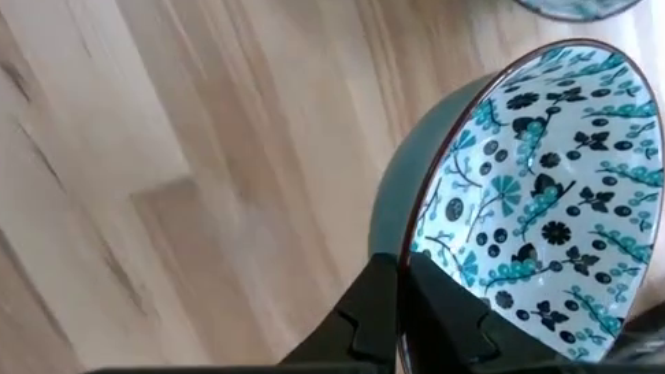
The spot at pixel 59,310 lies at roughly 22.1cm from the camera.
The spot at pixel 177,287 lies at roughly 23.0cm from the camera.
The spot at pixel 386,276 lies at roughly 8.9cm from the camera.
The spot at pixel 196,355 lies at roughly 23.7cm from the camera.
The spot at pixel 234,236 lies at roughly 23.1cm from the camera.
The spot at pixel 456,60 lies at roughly 23.6cm from the camera.
